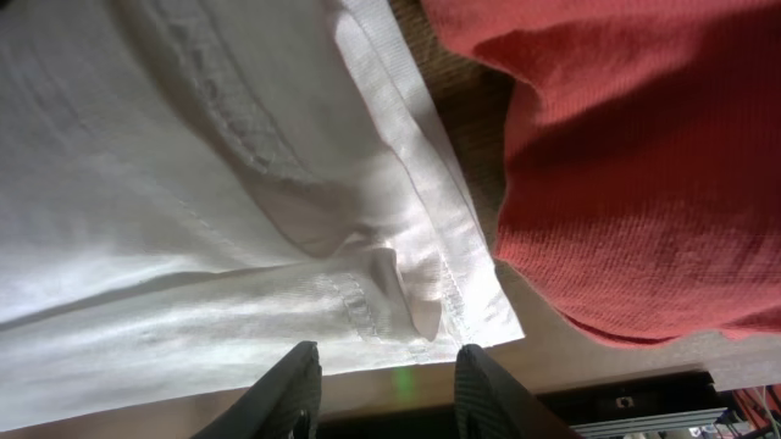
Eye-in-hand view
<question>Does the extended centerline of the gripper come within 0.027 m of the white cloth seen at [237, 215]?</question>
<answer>Nope</answer>
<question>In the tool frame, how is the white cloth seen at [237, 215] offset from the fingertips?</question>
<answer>0.035 m left; 0.033 m up; 0.013 m forward</answer>
